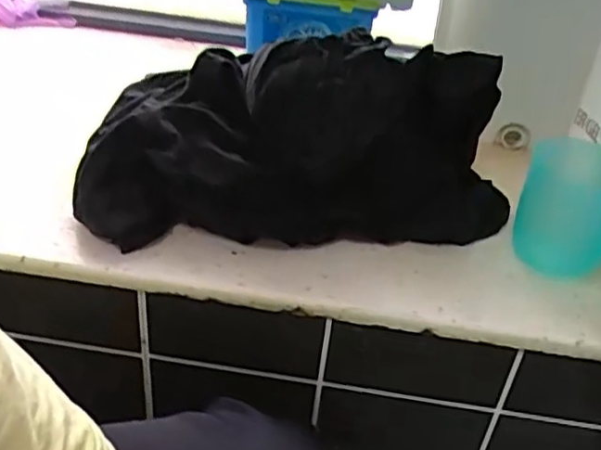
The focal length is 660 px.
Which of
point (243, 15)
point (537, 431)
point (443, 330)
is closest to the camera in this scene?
point (443, 330)

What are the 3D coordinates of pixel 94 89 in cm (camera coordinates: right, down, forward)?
(-32.1, -21.0, 104.3)

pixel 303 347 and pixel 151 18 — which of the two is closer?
pixel 303 347

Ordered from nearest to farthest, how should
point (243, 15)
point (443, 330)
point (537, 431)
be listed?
point (443, 330) < point (537, 431) < point (243, 15)

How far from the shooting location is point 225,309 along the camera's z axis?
51.4 cm

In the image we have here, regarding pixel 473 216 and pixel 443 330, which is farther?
pixel 473 216

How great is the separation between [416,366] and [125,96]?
0.36 meters

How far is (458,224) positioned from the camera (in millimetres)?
575

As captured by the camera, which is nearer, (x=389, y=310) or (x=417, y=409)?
(x=389, y=310)

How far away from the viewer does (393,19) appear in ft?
2.67

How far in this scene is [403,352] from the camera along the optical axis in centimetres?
51.7

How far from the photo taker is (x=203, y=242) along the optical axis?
0.55 metres

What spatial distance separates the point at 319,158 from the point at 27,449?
30.9cm

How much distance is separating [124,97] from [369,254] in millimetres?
272

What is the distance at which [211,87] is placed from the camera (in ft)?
1.88

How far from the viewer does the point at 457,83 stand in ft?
1.74

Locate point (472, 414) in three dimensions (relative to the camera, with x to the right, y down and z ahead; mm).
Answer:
(144, 159, 549)

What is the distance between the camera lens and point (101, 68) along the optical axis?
1030 mm

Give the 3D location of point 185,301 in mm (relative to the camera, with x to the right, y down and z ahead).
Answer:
(-89, 59, 515)

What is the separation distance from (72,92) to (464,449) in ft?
2.66

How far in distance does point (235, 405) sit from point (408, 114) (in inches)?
10.19

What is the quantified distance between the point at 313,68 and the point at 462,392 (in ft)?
0.93

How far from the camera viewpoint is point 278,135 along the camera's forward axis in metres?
0.52
